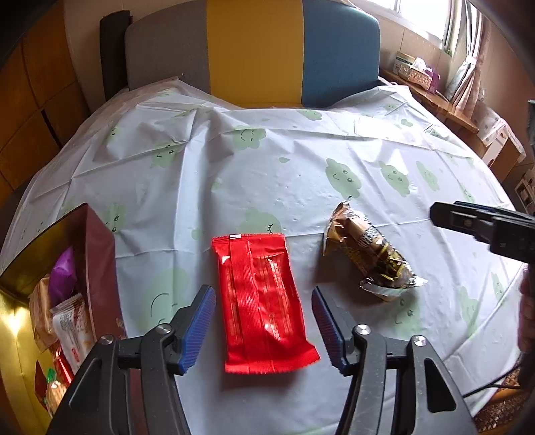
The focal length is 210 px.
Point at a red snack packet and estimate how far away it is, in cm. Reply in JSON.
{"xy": [262, 316], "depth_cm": 13.0}
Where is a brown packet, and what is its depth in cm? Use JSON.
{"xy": [389, 275], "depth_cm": 13.2}
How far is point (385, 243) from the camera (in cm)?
14.2
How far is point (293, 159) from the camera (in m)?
0.240
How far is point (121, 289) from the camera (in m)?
0.151
